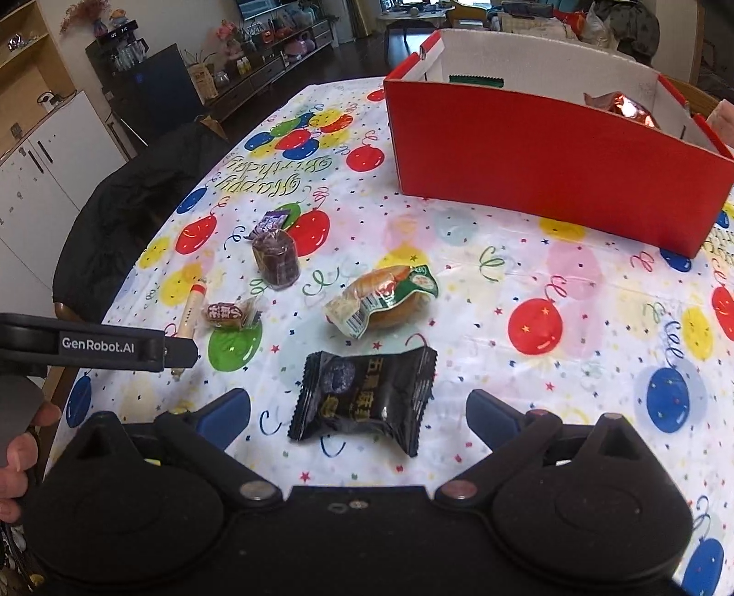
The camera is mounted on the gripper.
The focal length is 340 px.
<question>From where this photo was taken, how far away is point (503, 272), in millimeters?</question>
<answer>Close to 217 mm.</answer>
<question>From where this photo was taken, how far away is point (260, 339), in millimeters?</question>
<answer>Close to 226 mm.</answer>
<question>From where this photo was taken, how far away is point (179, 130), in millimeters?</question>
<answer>Close to 475 mm.</answer>
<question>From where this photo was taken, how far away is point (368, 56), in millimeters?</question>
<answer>Close to 2864 mm.</answer>
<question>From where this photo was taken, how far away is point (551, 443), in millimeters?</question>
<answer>Close to 73 mm.</answer>
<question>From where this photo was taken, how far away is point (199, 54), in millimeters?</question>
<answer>Close to 1954 mm.</answer>
